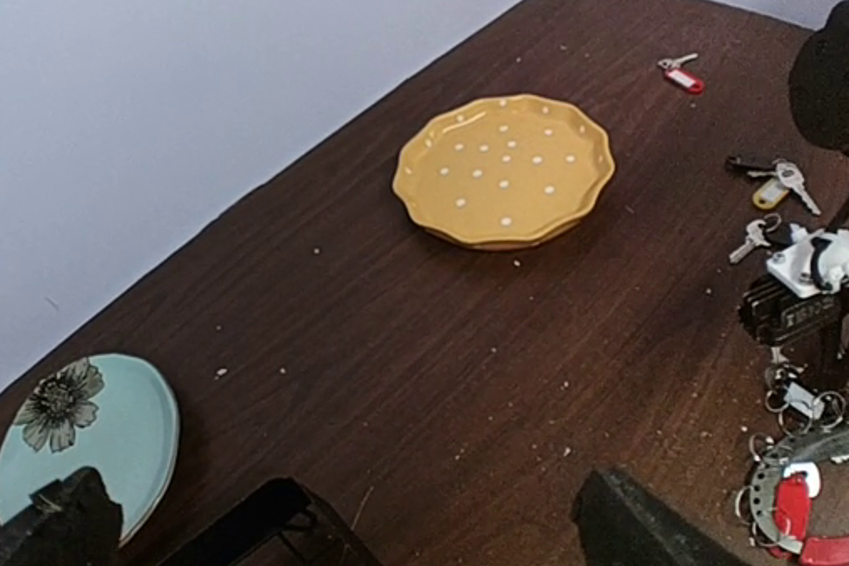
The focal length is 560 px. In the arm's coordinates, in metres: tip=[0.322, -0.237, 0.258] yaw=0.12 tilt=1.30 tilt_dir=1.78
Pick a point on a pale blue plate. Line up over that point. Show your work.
Pale blue plate: pixel (102, 414)
Spot straight below the gripper: below the picture
Gap right in the picture ≈ -0.300 m
Gap up in the picture ≈ 0.178 m
Picture right, in the arm's axes = (cos(yaw), sin(yaw)) = (cos(0.12), sin(0.12)) = (0.993, 0.120)
Picture up, in the arm's axes = (-sin(yaw), cos(yaw)) = (-0.120, 0.993)
Move = gap right × picture right + gap up × picture up = -0.300 × (0.993, 0.120) + 0.178 × (-0.120, 0.993) = (-0.319, 0.141) m
Goal = tip + move = (0.322, -0.237) + (-0.319, 0.141) = (0.003, -0.096) m
Distance to move = √((-0.319)² + 0.141²) = 0.349 m
Already lined up (within 0.02 m)? 0.349 ≥ 0.02, so no
